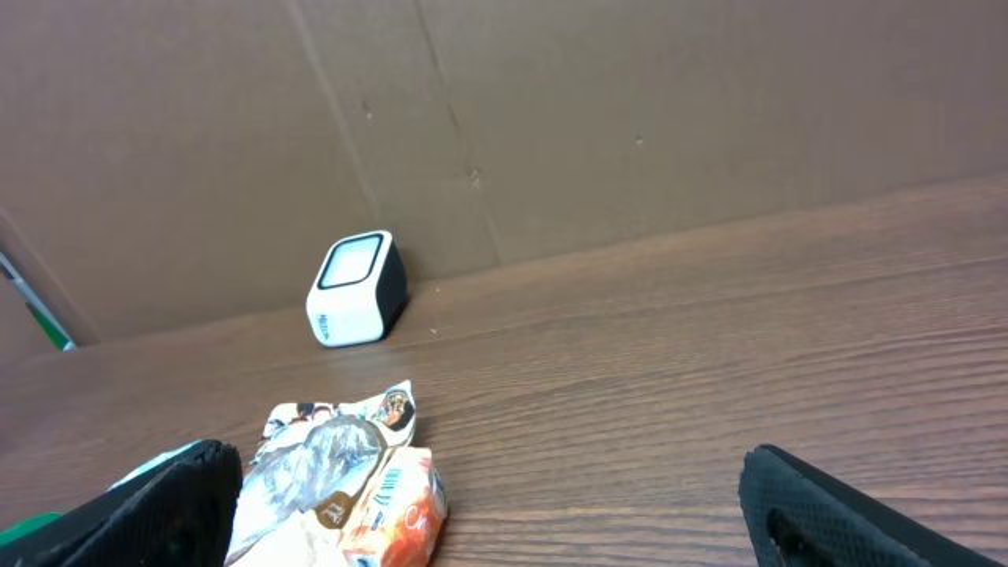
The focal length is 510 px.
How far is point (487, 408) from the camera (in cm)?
41.2
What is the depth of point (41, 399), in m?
0.71
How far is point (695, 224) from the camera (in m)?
0.60
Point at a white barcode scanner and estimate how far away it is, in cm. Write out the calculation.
Location: (358, 293)
Opposite edges: (307, 299), (404, 280)
Span in the image = sqrt((404 - 307)^2 + (299 - 280)^2) = 99 px
Real span ≈ 11.5 cm
Depth = focal length * real span / span in the image = 510 * 11.5 / 99 = 59.2 cm
